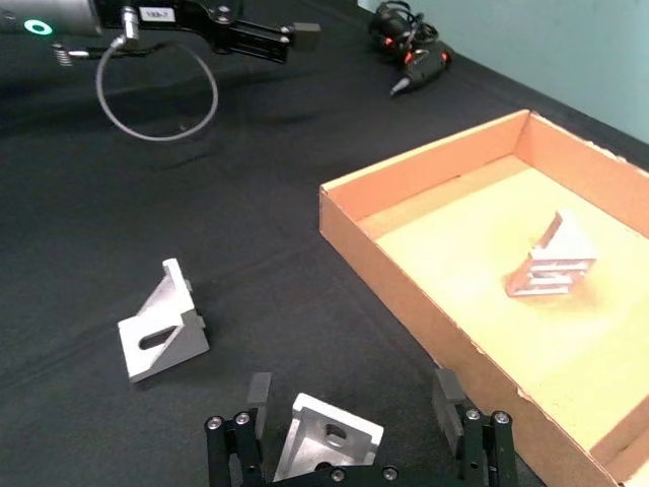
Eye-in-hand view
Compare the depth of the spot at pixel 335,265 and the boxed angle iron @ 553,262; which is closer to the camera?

The boxed angle iron @ 553,262

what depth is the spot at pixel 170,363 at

Approx. 8 in

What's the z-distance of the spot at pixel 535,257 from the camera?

Approx. 8 in

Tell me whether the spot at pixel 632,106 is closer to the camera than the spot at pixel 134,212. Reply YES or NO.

NO

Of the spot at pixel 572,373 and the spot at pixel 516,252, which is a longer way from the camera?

The spot at pixel 516,252

